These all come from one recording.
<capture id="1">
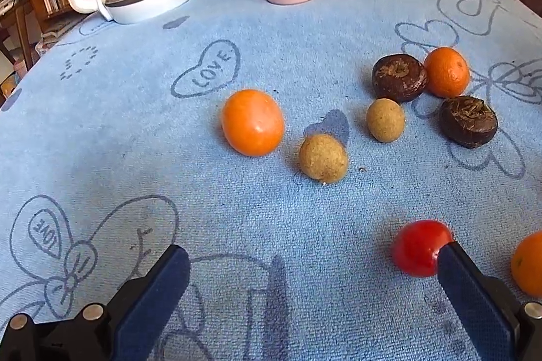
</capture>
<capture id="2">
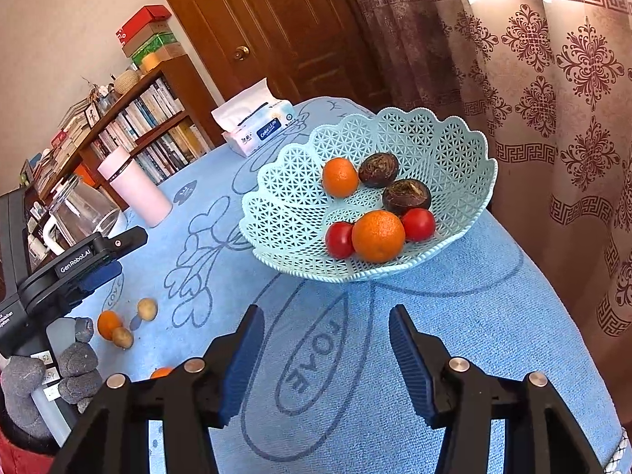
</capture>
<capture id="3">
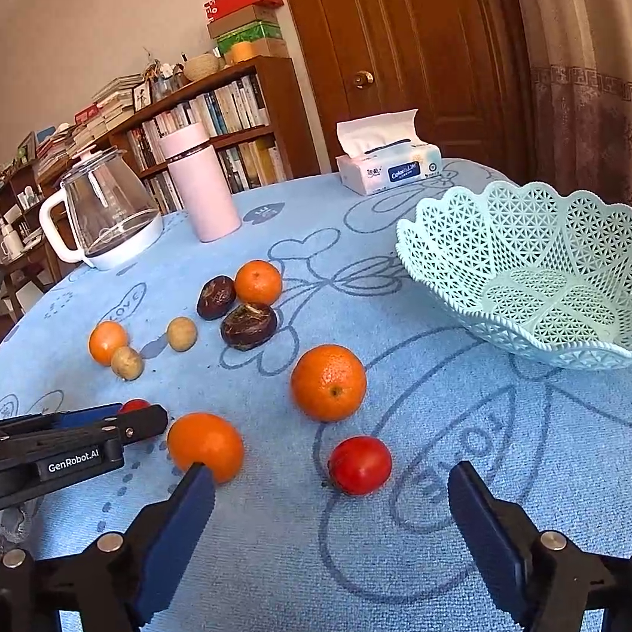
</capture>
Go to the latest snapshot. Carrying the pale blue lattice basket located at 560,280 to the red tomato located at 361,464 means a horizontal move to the left in the frame.
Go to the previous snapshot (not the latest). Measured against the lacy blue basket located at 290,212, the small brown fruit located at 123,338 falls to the left in the image.
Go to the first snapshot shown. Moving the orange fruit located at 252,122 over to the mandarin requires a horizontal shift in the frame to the right.
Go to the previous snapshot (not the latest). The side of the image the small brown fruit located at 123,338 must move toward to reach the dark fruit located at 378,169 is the right.
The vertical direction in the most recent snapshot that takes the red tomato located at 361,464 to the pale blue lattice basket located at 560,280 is up.
